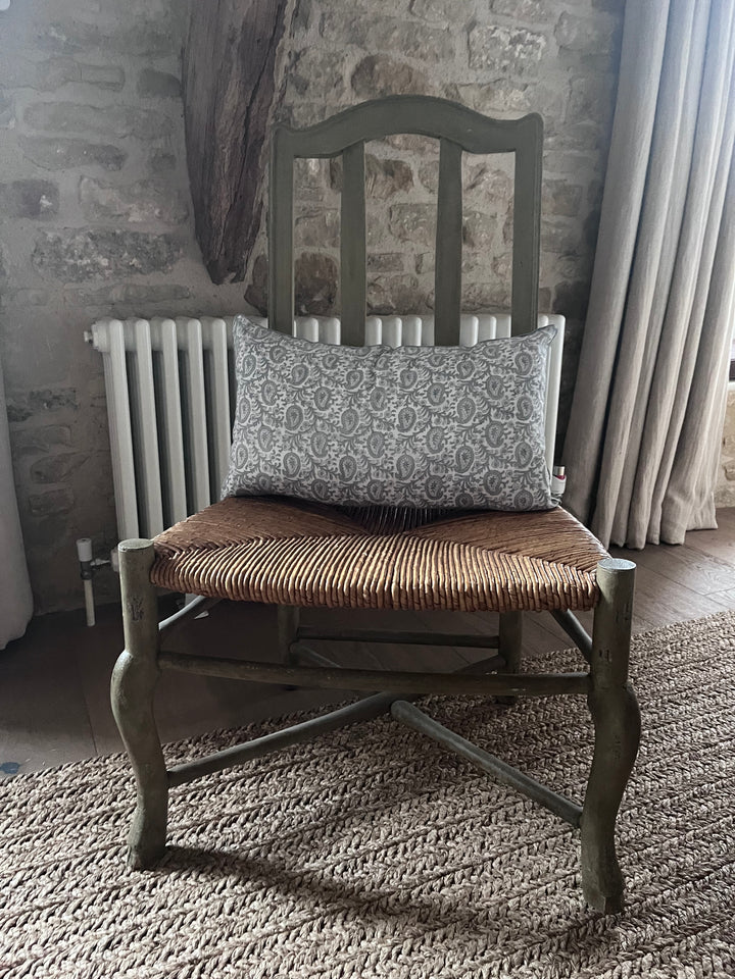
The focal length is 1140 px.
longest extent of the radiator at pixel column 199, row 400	0.9 meters
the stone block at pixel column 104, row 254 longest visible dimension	0.3 meters
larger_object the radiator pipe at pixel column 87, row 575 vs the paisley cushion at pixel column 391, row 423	the paisley cushion
